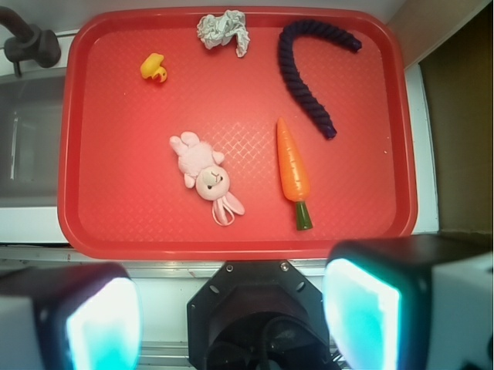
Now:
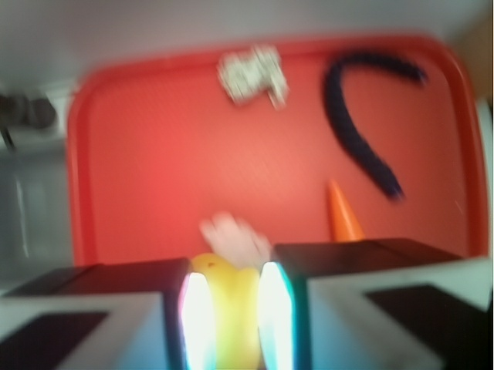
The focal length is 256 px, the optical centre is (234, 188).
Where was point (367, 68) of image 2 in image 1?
[315, 35]
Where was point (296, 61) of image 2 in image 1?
[259, 24]
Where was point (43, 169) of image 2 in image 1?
[42, 92]
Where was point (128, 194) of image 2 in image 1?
[111, 114]
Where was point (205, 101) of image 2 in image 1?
[184, 47]
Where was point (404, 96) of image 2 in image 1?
[343, 60]
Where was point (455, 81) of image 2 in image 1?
[386, 51]
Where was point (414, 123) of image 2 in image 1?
[350, 80]
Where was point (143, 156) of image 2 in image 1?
[128, 85]
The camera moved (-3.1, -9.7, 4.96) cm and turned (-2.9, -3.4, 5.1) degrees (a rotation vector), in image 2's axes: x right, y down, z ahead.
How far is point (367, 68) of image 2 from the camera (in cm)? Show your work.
Same point in image 1: (315, 35)
Lens distortion: too large to triangulate
Depth ≈ 24.5 cm
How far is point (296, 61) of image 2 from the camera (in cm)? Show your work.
Same point in image 1: (259, 24)
Lens distortion: too large to triangulate
Depth ≈ 24.7 cm
